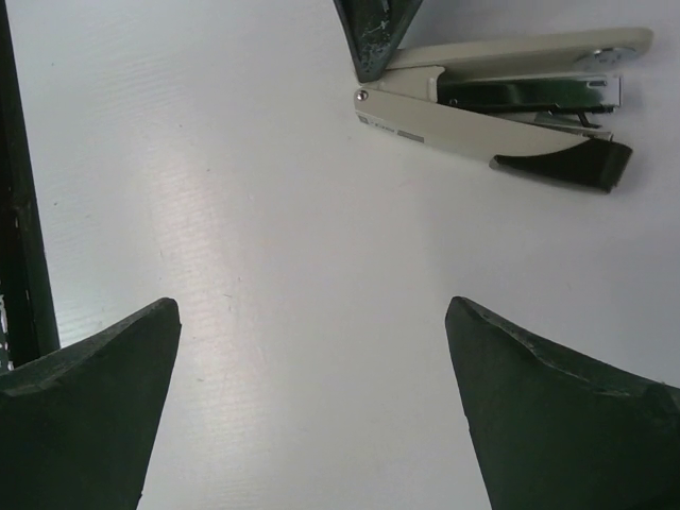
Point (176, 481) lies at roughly 0.289 m from the camera.
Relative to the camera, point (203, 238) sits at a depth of 0.295 m.
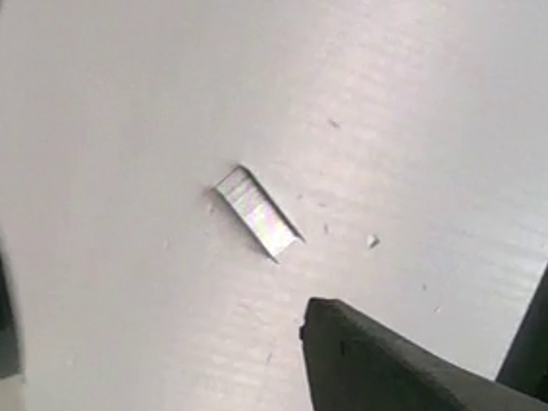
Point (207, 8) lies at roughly 0.276 m from the camera.
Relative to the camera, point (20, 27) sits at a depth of 0.257 m.
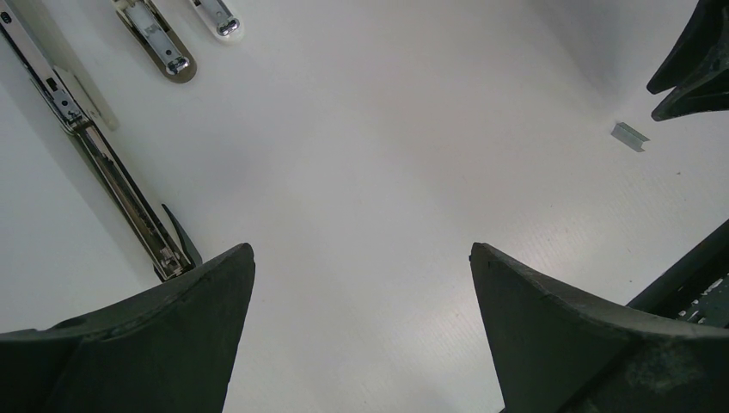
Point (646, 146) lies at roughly 0.363 m from the camera.
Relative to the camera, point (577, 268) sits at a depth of 0.348 m.
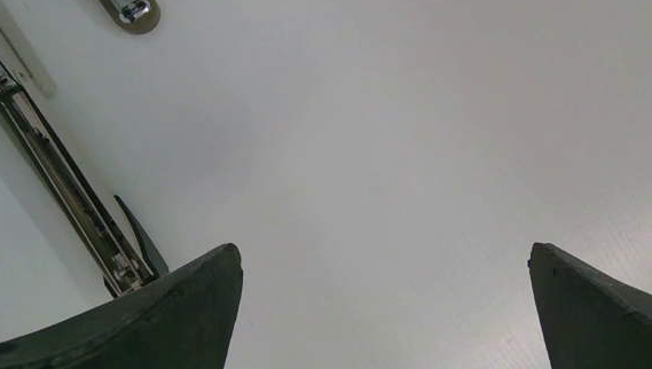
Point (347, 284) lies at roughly 0.316 m from the camera.
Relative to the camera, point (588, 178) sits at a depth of 0.321 m.
